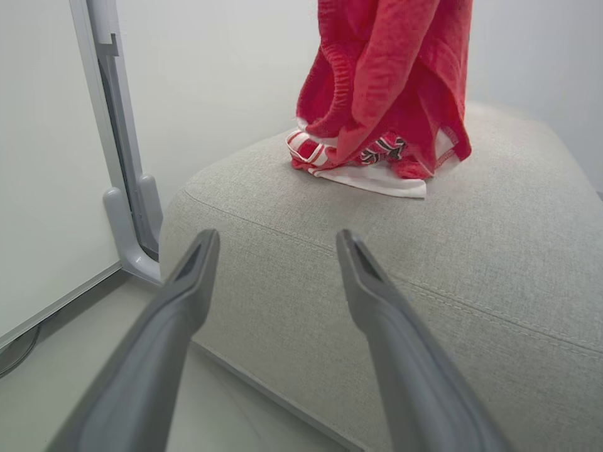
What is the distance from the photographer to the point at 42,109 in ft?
1.374

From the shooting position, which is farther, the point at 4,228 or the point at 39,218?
the point at 39,218

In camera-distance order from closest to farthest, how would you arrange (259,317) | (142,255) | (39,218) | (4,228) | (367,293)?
1. (367,293)
2. (259,317)
3. (4,228)
4. (39,218)
5. (142,255)

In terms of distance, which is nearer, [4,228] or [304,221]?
[304,221]

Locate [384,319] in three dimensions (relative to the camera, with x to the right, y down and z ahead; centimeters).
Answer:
(1.7, 2.0, 6.5)

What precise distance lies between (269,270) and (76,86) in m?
0.440

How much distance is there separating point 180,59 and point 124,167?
0.251 m

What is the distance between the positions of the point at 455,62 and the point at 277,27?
0.741 metres

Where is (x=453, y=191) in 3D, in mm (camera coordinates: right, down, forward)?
(172, -39, 351)

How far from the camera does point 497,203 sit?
334 millimetres

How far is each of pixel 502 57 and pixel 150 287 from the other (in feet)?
4.025

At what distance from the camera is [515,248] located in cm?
27.8

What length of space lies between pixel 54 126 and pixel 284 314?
456 millimetres

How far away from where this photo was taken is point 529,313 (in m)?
0.239

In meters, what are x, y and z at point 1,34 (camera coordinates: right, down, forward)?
(-0.385, -0.246, 0.349)

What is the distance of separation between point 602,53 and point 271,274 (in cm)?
116.6

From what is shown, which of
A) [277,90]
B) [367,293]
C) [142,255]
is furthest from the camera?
[277,90]

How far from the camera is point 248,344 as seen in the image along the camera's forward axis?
0.369m

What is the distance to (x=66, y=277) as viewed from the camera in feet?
1.750

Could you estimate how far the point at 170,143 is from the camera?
65.8cm

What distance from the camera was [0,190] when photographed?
403mm

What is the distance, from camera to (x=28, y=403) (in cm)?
45.1

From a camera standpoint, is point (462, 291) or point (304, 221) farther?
point (304, 221)
